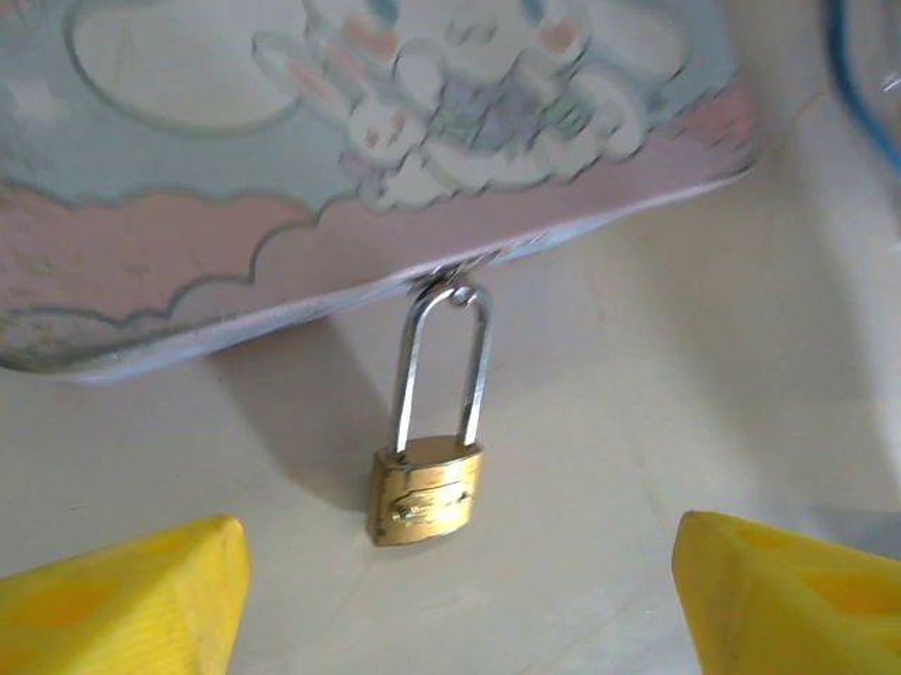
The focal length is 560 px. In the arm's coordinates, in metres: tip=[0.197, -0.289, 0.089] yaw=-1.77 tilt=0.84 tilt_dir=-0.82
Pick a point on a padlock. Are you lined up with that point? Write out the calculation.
Padlock: pixel (424, 492)
Where the gripper would land, going straight down: (325, 509)
Error right in the picture ≈ 0.018 m
Error up in the picture ≈ 0.005 m
Picture right, in the arm's axes = (cos(yaw), sin(yaw)) = (cos(-1.77), sin(-1.77)) = (-0.198, -0.980)
Picture up, in the arm's axes = (-sin(yaw), cos(yaw)) = (0.980, -0.198)
Move = error right * picture right + error up * picture up = 0.018 * (-0.198, -0.980) + 0.005 * (0.980, -0.198) = (0.001, -0.019) m
Target = tip + move = (0.197, -0.289) + (0.001, -0.019) = (0.198, -0.308) m
Distance to move = sqrt(0.001^2 + (-0.019)^2) = 0.019 m
Lined up (within 0.02 m)? 0.019 < 0.02, so yes
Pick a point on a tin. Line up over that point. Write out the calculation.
Tin: pixel (213, 253)
Where the gripper would land, going straight down: (325, 509)
Error right in the picture ≈ -0.043 m
Error up in the picture ≈ 0.042 m
Picture right, in the arm's axes = (cos(yaw), sin(yaw)) = (cos(-1.77), sin(-1.77)) = (-0.198, -0.980)
Picture up, in the arm's axes = (-sin(yaw), cos(yaw)) = (0.980, -0.198)
Move = error right * picture right + error up * picture up = -0.043 * (-0.198, -0.980) + 0.042 * (0.980, -0.198) = (0.050, 0.034) m
Target = tip + move = (0.197, -0.289) + (0.050, 0.034) = (0.247, -0.255) m
Distance to move = sqrt(0.050^2 + 0.034^2) = 0.060 m
Lined up before moving (within 0.02 m)? 0.060 >= 0.02, so no
